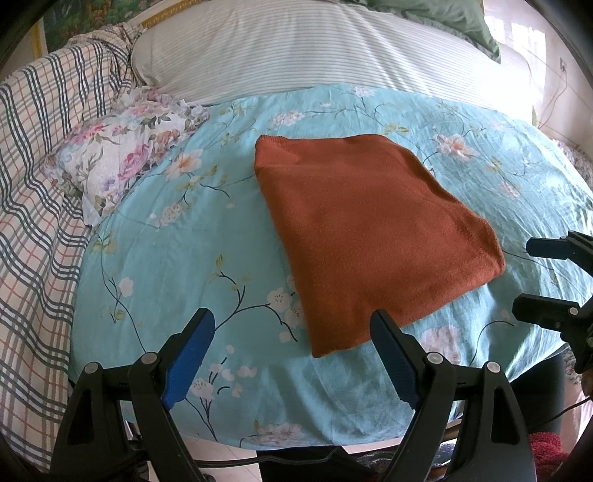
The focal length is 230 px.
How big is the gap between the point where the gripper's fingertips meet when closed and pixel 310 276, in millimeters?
75

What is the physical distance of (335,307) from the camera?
0.598 feet

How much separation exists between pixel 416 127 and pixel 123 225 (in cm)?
61.7

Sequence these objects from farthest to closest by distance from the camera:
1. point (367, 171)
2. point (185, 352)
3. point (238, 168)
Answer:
1. point (238, 168)
2. point (367, 171)
3. point (185, 352)

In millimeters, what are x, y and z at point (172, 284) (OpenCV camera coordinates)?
(-146, 44, 250)

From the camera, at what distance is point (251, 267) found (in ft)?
0.823

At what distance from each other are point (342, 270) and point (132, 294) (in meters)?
0.262

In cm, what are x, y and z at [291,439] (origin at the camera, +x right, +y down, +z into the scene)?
(-0.1, 17.3, 15.5)

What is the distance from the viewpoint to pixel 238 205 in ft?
1.054

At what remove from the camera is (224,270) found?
0.255 m

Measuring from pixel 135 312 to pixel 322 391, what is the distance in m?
0.232

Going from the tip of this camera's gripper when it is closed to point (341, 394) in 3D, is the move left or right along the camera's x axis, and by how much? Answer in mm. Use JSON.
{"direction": "right", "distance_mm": 42}

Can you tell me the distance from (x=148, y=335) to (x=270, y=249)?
177 millimetres

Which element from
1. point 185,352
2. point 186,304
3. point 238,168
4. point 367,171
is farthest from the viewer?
point 238,168

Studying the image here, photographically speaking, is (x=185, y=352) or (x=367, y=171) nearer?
(x=185, y=352)

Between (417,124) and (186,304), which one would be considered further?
(417,124)

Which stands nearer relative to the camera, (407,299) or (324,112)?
(407,299)

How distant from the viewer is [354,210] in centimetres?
24.1

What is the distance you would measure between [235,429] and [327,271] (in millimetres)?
174

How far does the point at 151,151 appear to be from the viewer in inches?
17.02

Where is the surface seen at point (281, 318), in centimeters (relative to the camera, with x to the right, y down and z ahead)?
(-1.0, 6.6, 20.8)

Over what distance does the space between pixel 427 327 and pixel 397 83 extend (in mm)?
585

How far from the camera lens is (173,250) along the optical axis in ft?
0.934

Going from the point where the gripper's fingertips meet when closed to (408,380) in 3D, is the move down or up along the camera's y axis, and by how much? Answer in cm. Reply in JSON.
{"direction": "down", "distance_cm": 2.2}

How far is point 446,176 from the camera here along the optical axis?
0.309 m

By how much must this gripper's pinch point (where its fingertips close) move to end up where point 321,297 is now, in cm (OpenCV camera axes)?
(2.5, 0.6, 5.8)

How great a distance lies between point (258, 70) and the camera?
473 millimetres
